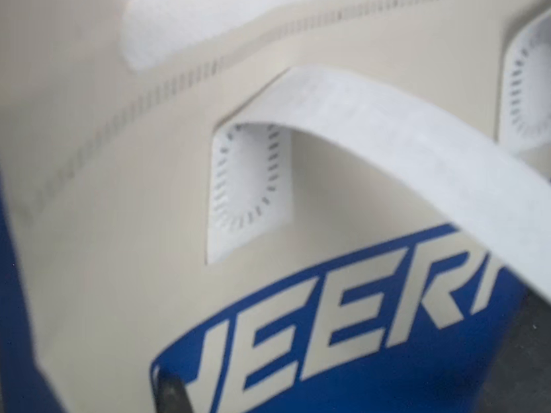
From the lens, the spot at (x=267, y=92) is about 0.076 m away.
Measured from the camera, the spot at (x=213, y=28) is 0.064 m away.
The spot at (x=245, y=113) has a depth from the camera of 0.075 m.
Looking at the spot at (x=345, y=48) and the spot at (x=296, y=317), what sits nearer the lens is the spot at (x=345, y=48).
